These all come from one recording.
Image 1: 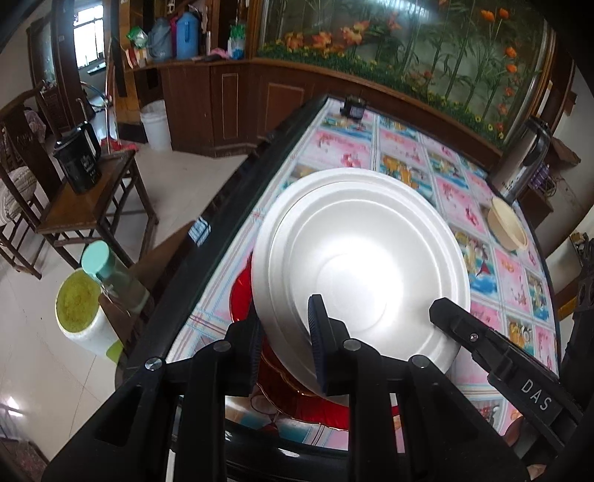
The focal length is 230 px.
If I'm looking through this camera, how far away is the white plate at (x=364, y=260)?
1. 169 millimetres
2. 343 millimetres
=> 1.
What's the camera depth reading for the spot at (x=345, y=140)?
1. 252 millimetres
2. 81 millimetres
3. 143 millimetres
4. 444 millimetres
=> 4.
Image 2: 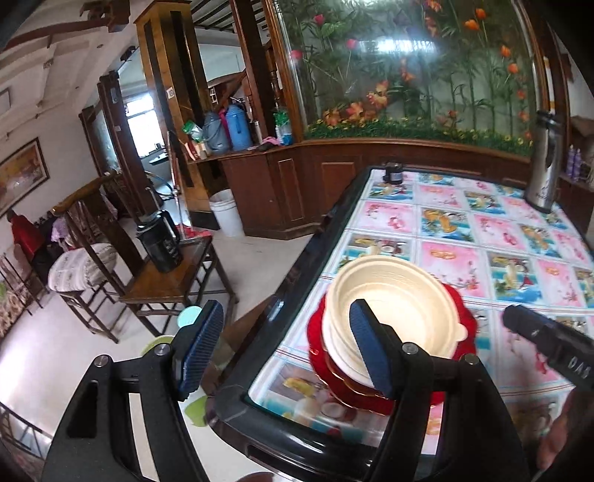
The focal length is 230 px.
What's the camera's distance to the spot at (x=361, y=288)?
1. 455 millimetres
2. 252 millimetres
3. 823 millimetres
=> 2.
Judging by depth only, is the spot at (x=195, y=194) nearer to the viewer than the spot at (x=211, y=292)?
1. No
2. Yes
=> 1.
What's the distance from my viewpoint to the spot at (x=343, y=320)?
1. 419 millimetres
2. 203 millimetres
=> 2.
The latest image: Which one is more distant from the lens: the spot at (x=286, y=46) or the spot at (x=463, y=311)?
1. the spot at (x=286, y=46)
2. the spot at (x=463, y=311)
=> 1.
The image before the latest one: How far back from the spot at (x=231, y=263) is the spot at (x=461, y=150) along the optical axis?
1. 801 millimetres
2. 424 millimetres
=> 1.
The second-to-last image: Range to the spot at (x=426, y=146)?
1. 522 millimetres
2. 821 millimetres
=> 1.
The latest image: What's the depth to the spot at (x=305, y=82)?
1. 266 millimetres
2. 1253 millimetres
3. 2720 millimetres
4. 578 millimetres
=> 2.
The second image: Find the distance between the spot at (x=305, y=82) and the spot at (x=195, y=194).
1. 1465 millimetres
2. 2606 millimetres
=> 1.
